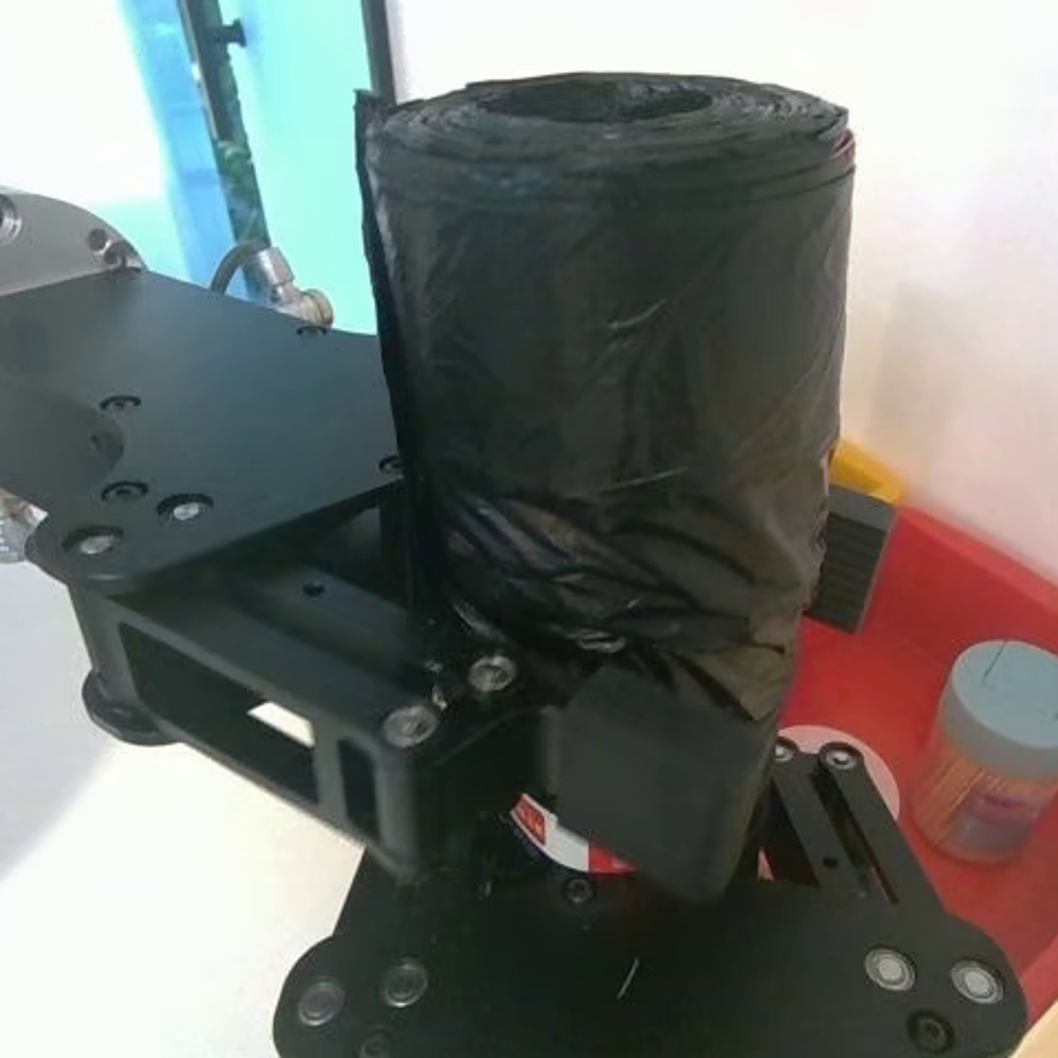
the bag z distance from camera (cm): 7.6
the bag aperture needed (cm): 4.5
the bag estimated length (cm): 6.5
